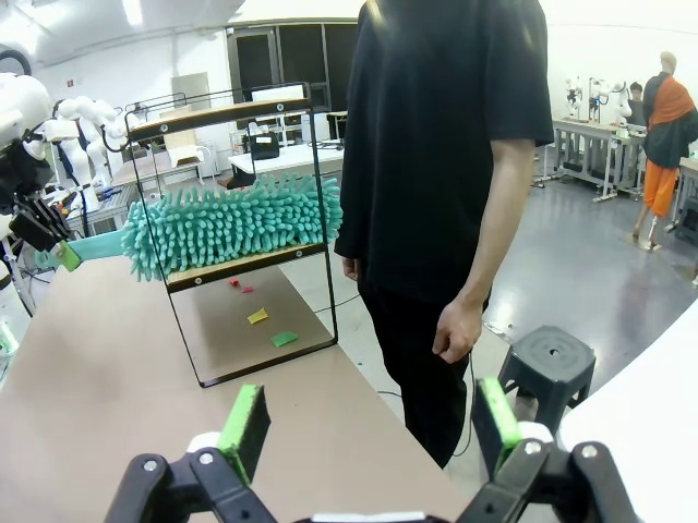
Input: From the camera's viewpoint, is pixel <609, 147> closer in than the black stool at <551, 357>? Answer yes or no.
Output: no
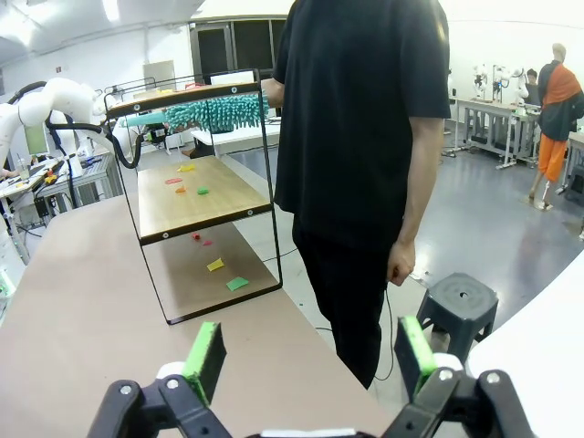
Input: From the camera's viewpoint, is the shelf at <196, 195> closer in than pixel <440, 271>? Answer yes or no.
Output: yes
